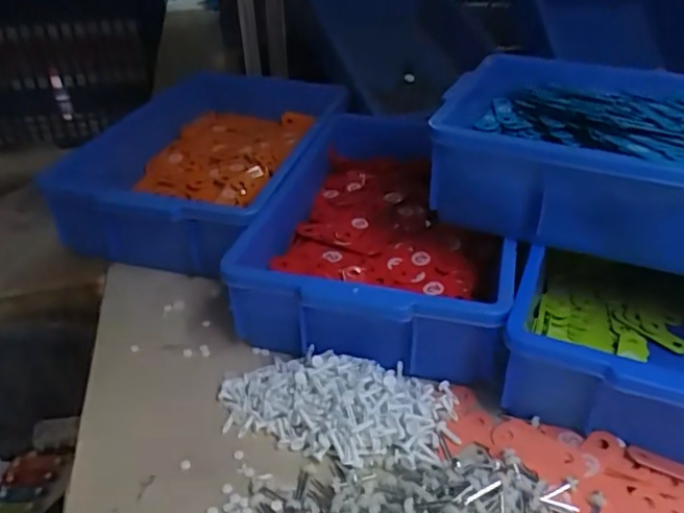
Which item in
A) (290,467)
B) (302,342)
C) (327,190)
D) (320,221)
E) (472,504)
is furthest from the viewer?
(327,190)

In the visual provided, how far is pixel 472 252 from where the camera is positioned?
0.578 metres

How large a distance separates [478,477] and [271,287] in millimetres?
210

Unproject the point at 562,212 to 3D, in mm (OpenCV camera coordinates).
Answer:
(183, -37, 485)

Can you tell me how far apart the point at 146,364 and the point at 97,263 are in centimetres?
62.1

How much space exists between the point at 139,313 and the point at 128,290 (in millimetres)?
43

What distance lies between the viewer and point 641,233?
0.474 meters

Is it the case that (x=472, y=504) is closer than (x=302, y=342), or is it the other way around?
(x=472, y=504)

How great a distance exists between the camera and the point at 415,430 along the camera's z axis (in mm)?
453

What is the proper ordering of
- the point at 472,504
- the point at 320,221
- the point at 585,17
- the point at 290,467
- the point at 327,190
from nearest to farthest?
1. the point at 472,504
2. the point at 290,467
3. the point at 320,221
4. the point at 327,190
5. the point at 585,17

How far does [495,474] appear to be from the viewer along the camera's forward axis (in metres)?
0.410

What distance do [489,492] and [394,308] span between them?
0.145 meters

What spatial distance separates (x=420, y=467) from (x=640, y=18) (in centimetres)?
90.5

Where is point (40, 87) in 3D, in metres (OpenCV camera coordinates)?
(-0.666, -0.375, 1.360)

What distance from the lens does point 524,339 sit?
0.419 metres

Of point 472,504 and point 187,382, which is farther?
point 187,382

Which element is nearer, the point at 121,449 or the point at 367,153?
the point at 121,449

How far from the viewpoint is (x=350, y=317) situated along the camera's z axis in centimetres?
47.4

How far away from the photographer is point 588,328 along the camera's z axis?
0.548 meters

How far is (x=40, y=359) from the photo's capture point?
3.307 ft

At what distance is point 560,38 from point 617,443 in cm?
78.4

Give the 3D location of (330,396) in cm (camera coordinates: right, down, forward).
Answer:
(-0.9, 11.1, 47.2)

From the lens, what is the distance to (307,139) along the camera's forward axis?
70.1cm
